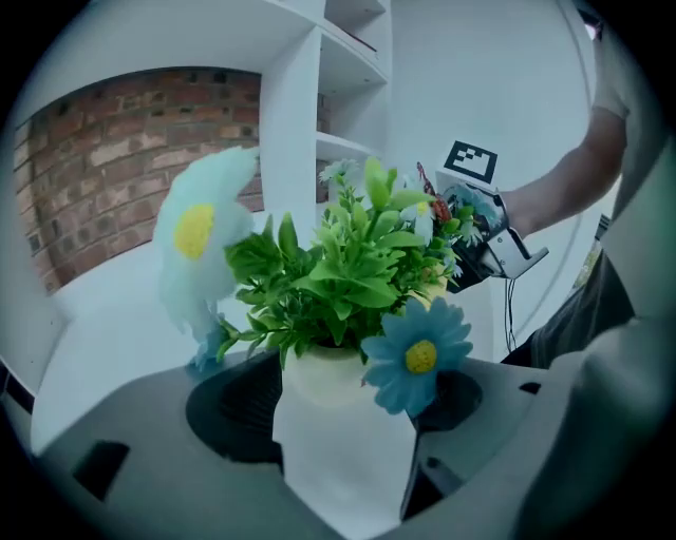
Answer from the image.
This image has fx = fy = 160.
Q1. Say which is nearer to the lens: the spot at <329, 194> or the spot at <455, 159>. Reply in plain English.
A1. The nearer to the camera, of the spot at <329, 194> and the spot at <455, 159>, is the spot at <455, 159>.

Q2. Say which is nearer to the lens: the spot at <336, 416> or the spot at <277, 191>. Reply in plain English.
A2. The nearer to the camera, of the spot at <336, 416> and the spot at <277, 191>, is the spot at <336, 416>.

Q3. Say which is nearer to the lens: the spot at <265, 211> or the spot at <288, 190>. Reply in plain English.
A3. The nearer to the camera, of the spot at <265, 211> and the spot at <288, 190>, is the spot at <288, 190>.

